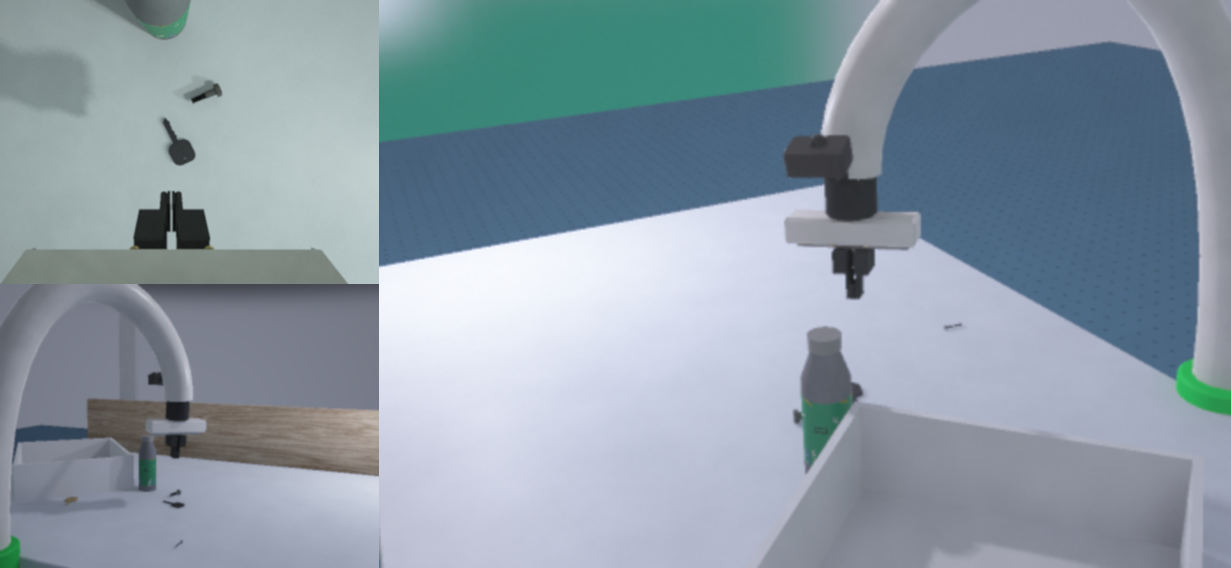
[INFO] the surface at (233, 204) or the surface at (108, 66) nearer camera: surface at (108, 66)
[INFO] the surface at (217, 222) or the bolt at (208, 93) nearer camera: bolt at (208, 93)
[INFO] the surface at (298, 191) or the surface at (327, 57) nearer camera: surface at (327, 57)
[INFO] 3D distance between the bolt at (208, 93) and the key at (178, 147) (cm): 6.7
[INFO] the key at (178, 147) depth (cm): 27.7
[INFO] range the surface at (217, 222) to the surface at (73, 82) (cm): 23.0
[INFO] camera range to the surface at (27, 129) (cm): 26.6
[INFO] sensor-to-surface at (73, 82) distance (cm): 25.3
